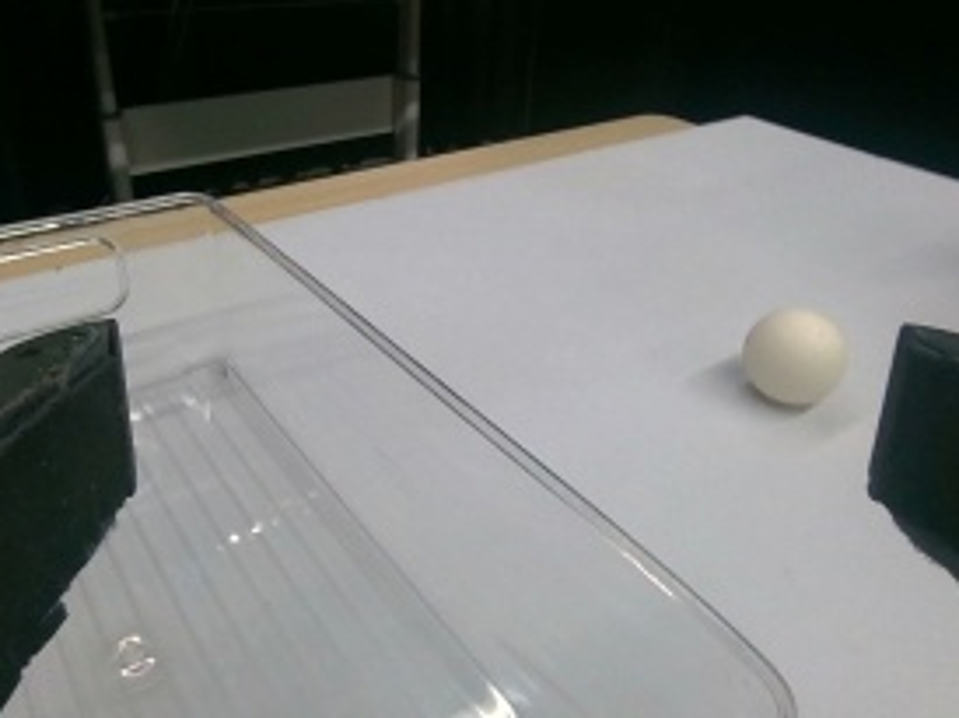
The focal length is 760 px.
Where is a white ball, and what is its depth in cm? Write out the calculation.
Pixel: (796, 341)
Endpoints: (794, 309), (794, 404)
Apparent size = 404 − 309 = 95 px
Physical size ≈ 3.9 cm
Depth = focal length × physical size / apparent size = 760 × 3.9 / 95 = 31.2 cm
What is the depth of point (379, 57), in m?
1.974
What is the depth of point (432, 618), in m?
0.227
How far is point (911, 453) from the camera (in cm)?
7.8
